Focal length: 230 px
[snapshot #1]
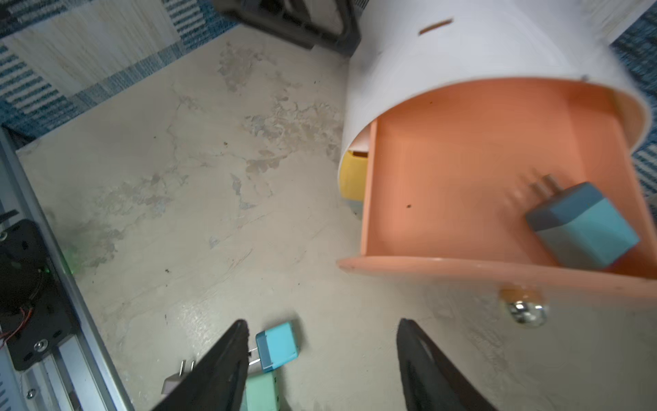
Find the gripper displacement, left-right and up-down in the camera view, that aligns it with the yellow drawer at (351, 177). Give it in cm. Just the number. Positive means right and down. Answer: [2.6, -0.5]
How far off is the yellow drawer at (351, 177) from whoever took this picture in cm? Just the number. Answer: 23.4
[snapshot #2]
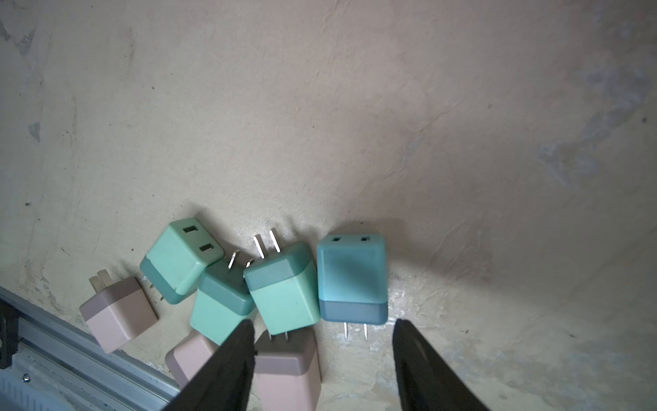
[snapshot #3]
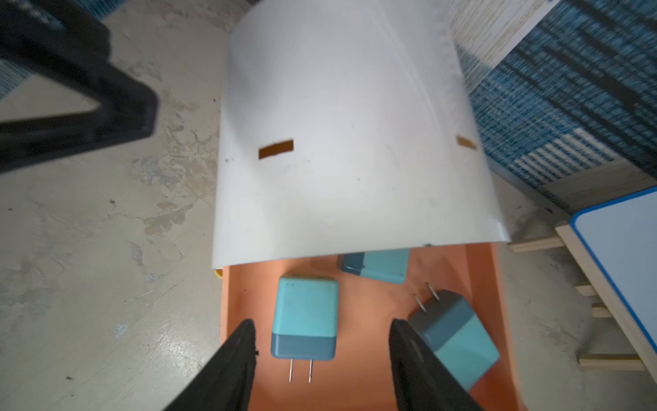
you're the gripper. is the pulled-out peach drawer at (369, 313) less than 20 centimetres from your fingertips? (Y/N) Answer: Y
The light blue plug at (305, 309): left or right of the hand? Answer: left
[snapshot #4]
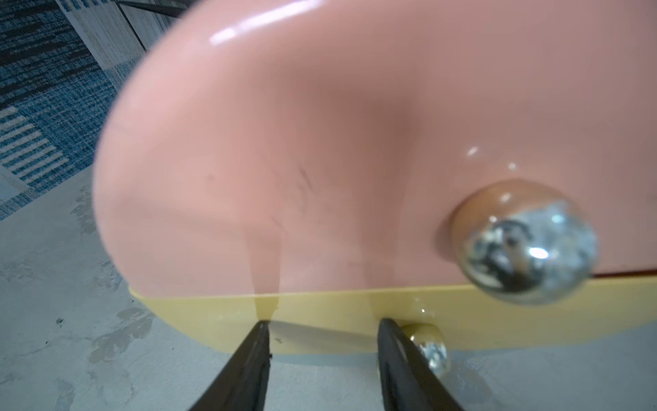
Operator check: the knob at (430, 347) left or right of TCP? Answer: right
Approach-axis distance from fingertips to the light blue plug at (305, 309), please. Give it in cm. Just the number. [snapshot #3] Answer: 4.1
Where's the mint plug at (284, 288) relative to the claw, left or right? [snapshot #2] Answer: left
